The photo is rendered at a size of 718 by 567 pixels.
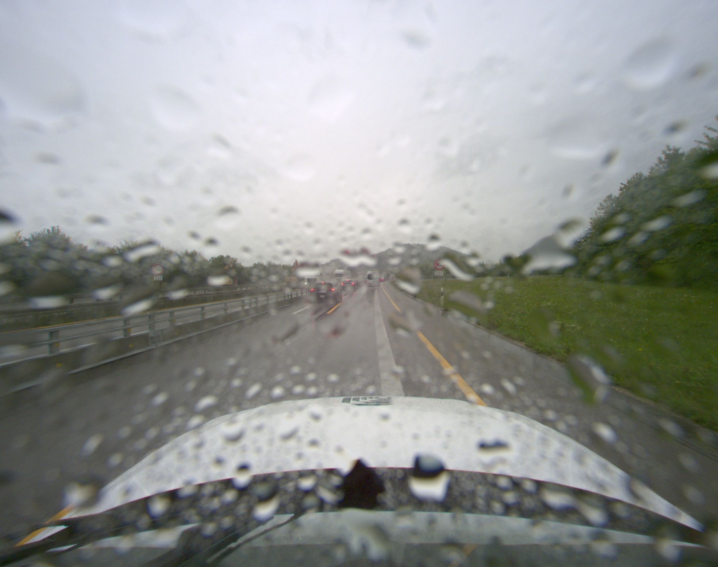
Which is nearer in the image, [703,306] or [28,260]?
[703,306]

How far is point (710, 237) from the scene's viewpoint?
20806mm

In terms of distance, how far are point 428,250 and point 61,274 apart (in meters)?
43.1

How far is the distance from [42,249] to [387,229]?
42182 millimetres

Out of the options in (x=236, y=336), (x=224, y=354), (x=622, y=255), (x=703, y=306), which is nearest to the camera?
(x=224, y=354)

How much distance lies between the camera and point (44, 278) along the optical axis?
3565 centimetres

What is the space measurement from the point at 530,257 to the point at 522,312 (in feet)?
223

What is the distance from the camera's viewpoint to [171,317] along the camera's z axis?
824 cm

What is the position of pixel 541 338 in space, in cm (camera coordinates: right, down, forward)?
(430, 127, 728)

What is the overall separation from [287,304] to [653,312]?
666 inches

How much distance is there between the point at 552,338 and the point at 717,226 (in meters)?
22.5

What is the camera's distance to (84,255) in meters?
40.9

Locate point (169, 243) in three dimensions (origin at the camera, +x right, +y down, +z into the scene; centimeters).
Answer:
(-1242, -262, 2053)

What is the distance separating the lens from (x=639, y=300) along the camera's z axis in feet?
51.2

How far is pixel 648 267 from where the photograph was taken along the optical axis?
27.0 m

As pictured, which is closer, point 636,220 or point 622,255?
point 636,220

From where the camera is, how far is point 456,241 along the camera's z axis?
19879 millimetres

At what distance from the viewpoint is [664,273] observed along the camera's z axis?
25.6 meters

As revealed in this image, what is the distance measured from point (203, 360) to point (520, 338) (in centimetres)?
894

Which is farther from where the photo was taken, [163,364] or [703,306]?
[703,306]

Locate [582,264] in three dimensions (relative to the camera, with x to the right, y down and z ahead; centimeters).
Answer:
(3211, -275, 4405)

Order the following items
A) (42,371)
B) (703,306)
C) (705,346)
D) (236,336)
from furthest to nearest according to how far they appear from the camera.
(703,306) > (236,336) > (705,346) > (42,371)

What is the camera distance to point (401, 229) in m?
20.5
